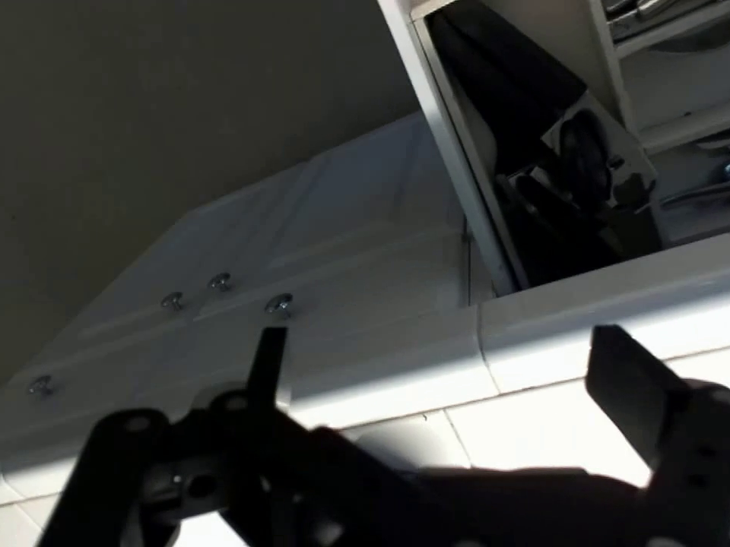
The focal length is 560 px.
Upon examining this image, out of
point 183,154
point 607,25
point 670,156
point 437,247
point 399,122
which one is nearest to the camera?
point 607,25

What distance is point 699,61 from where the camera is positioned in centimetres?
39.4

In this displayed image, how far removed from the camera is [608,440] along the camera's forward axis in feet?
1.215

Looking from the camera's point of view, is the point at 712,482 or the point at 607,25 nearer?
the point at 712,482

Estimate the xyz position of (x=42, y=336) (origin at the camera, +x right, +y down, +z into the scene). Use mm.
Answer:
(-1034, 204, 1741)

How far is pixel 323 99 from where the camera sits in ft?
3.907

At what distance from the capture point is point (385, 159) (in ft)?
2.932

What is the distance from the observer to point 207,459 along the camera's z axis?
0.110 m

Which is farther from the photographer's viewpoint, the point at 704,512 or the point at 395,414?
the point at 395,414

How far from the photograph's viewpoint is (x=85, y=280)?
1.587 meters

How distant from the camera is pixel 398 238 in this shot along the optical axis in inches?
22.72

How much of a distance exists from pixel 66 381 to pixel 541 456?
55.2cm

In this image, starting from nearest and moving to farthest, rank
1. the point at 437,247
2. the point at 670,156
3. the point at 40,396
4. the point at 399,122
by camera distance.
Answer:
the point at 670,156
the point at 437,247
the point at 40,396
the point at 399,122

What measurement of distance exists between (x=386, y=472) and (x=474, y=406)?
298 millimetres

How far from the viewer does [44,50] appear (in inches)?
49.82

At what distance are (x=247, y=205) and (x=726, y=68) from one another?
83.4cm

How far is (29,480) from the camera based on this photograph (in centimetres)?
50.2

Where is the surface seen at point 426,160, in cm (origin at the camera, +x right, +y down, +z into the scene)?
(8.5, -15.8, 78.4)

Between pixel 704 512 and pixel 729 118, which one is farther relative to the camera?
pixel 729 118

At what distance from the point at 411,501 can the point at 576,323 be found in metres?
0.280

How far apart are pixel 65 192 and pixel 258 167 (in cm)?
57.0

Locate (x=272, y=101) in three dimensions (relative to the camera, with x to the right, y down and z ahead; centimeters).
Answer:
(-20.3, -37.7, 121.4)

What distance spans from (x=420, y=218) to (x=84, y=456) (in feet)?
1.711
